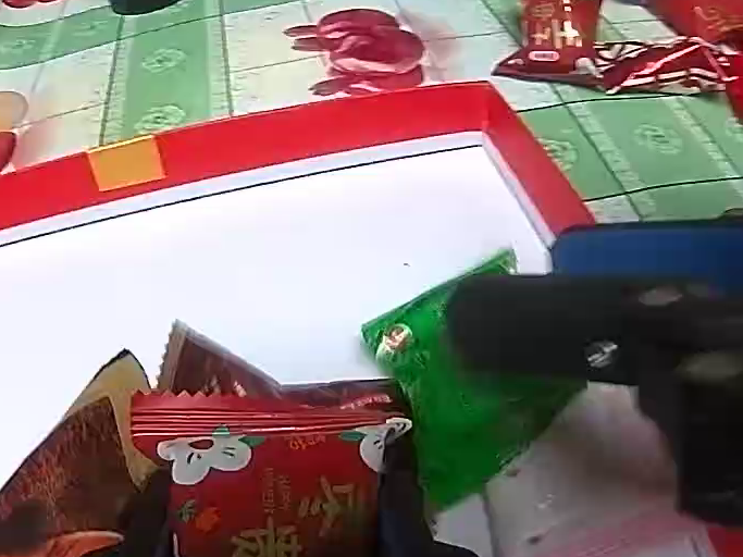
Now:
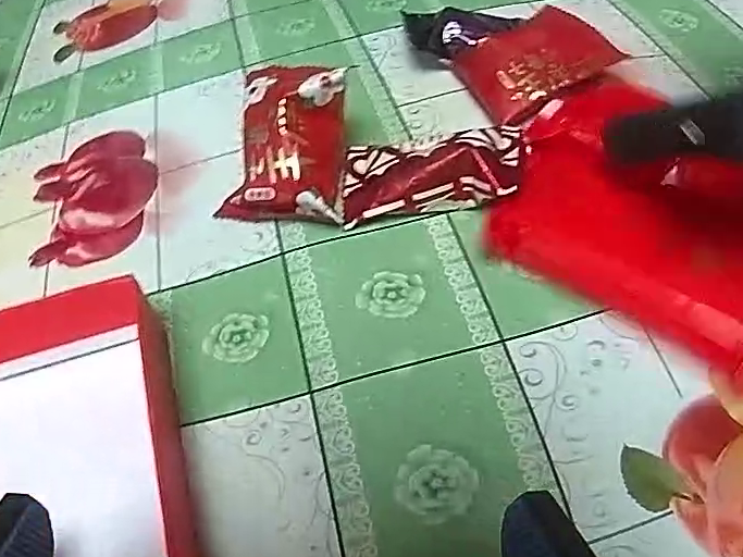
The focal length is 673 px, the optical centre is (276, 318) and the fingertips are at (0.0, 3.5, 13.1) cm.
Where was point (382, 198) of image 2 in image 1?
[637, 73]
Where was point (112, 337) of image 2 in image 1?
[457, 139]
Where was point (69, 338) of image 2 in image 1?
[411, 136]
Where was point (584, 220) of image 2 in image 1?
out of view
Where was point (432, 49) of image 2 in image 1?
out of view
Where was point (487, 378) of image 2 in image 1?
[742, 197]
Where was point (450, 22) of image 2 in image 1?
out of view
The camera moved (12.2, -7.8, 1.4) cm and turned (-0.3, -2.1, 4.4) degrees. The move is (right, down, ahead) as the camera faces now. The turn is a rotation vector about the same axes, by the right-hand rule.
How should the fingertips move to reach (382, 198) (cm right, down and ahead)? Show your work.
In image 1: (637, 73)
Lens distortion: too large to triangulate
Estimated depth ≈ 22.8 cm
Right of the camera = (x − centre x) × depth ÷ focal length = (382 − 276) × 22.8 ÷ 673 = 3.6 cm
Down from the camera = (y − centre y) × depth ÷ focal length = (198 − 318) × 22.8 ÷ 673 = -4.1 cm
From the fingertips = (right, down, depth) − fingertips = (3.6, -4.1, 22.8) − (0.0, 3.5, 13.1) = (3.6, -7.6, 9.7) cm
Would the fingertips close on that exact spot? no
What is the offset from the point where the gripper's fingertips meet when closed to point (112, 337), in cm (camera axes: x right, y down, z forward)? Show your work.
In image 1: (457, 139)
Lens distortion: small
Without the rotation = (457, 139) rotated by (0.3, 2.1, -4.4) degrees = (469, 119)
Parallax in x = 469 − 112 = 357 px
Pixels from centre = 469 − 276 = 193 px
Depth = (focal length × move right − pixels from centre × move ahead) ÷ parallax = (673 × 12.2 − 193 × 1.4) ÷ 357 = (8210.6 − 270.2) ÷ 357 = 7940.4 ÷ 357 = 22.2 cm
Right of the camera = (x − centre x) × depth ÷ focal length = (112 − 276) × 22.2 ÷ 673 = -5.4 cm
Down from the camera = (y − centre y) × depth ÷ focal length = (337 − 318) × 22.2 ÷ 673 = 0.6 cm
From the fingertips = (right, down, depth) − fingertips = (-5.4, 0.6, 22.2) − (0.0, 3.5, 13.1) = (-5.4, -2.9, 9.1) cm
Would the fingertips close on that exact spot? no
